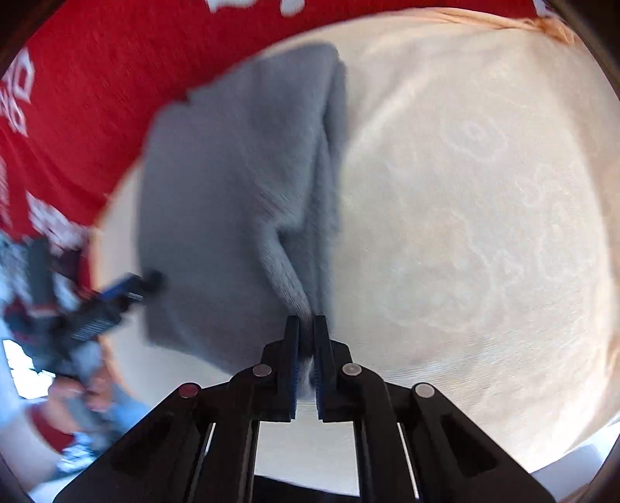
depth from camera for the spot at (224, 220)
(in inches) around 6.5 inches
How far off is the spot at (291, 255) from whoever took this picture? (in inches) around 5.2 inches
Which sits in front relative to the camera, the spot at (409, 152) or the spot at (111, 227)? the spot at (409, 152)
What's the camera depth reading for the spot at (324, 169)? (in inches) around 5.1 inches
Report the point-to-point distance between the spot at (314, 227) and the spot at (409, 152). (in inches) around 3.0 inches
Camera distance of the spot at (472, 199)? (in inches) around 4.6 inches
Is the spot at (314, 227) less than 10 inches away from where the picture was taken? yes
